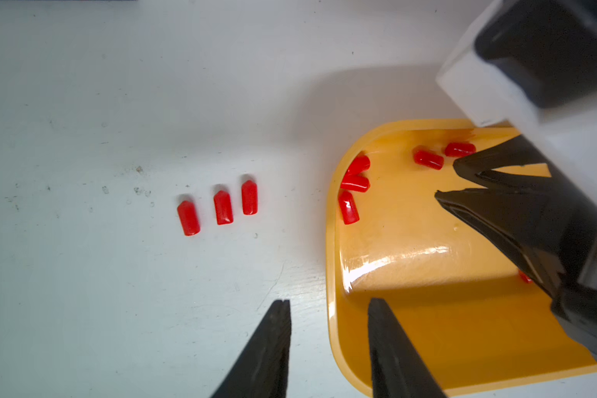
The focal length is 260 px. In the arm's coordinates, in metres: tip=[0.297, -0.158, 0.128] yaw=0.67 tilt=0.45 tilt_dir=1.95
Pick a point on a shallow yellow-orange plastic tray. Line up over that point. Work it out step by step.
Shallow yellow-orange plastic tray: pixel (485, 334)
Where the gripper would land: (311, 224)
Offset right in the picture ≈ 0.134 m
Offset up in the picture ≈ -0.078 m
Picture right, in the arm's axes = (cos(yaw), sin(yaw)) = (cos(0.67), sin(0.67)) = (0.784, 0.621)
Picture up, in the arm's axes = (-sin(yaw), cos(yaw)) = (-0.621, 0.784)
Move = offset right * picture right + offset up * picture up = 0.134 * (0.784, 0.621) + (-0.078) * (-0.621, 0.784) = (0.153, 0.022) m
Target = tip + move = (0.297, -0.158) + (0.153, 0.022) = (0.450, -0.136) m
Length of the move = sqrt(0.153^2 + 0.022^2) = 0.155 m
Already lined up (within 0.02 m)? 0.155 >= 0.02, so no
